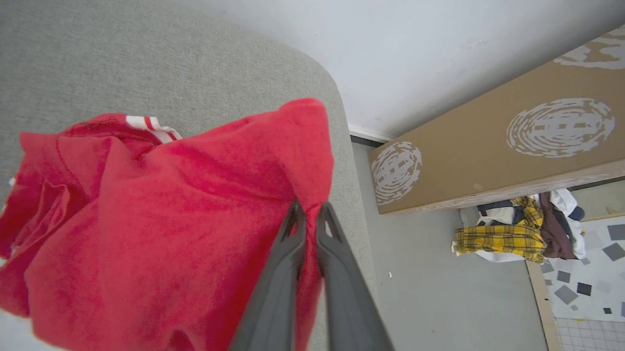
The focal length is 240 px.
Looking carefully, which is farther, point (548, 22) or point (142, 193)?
point (548, 22)

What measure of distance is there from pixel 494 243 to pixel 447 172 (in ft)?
1.67

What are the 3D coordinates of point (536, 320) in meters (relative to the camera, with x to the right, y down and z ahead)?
(1.178, 0.762, 1.193)

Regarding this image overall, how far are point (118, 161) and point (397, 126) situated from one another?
0.83 m

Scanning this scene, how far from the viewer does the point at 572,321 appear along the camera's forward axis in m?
1.13

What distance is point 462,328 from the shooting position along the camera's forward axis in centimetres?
90.4

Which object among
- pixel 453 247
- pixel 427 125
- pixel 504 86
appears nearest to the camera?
pixel 504 86

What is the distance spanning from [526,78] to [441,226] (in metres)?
0.65

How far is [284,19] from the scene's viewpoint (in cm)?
42.3

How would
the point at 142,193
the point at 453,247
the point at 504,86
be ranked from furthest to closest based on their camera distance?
the point at 453,247 > the point at 504,86 > the point at 142,193

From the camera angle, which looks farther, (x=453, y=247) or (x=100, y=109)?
(x=453, y=247)

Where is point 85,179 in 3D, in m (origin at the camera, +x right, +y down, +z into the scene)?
(-0.128, 0.003, 0.133)

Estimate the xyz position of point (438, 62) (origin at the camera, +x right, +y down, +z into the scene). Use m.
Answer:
(0.300, -0.264, 0.563)

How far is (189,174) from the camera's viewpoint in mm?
130

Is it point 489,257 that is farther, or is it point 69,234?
point 489,257

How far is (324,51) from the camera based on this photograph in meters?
0.50

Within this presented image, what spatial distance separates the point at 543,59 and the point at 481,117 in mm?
201

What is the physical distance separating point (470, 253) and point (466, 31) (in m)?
0.95

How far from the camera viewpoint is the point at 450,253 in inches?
39.14

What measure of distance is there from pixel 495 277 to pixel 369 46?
4.015 feet

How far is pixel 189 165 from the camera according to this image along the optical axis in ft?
0.43

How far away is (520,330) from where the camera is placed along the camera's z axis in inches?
42.97

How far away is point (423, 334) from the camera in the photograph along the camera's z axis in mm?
802
